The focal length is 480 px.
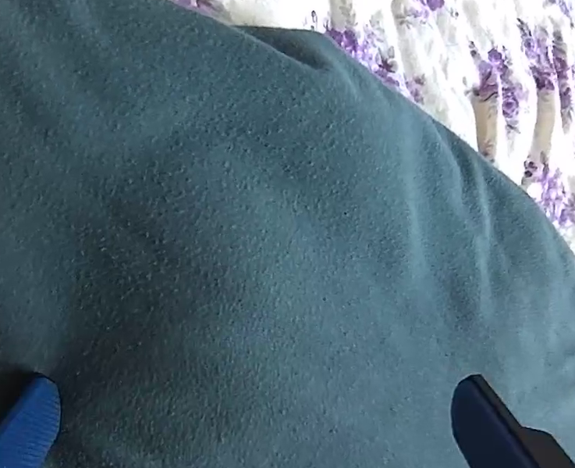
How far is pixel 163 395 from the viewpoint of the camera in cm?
11.0

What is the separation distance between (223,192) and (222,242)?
13 millimetres

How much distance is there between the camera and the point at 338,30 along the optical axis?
0.595ft

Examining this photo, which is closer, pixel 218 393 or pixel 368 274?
pixel 218 393

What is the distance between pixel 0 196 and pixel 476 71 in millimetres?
220

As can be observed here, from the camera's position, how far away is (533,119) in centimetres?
24.4

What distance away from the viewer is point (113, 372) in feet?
0.35

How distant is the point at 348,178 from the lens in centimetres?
14.1

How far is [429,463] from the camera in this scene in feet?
0.50

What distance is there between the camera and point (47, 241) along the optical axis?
0.329ft

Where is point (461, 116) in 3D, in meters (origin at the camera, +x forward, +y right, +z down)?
(0.211, 0.082, -0.055)

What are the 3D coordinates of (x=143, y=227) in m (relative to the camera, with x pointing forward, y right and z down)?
(0.110, -0.034, -0.002)

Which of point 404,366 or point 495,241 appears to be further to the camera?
point 495,241

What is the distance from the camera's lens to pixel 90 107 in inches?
4.04

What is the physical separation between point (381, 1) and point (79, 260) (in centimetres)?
16.9

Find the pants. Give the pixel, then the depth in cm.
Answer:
[134,236], 10.9 cm

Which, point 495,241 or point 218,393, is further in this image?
point 495,241

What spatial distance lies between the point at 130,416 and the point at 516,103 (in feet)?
0.79
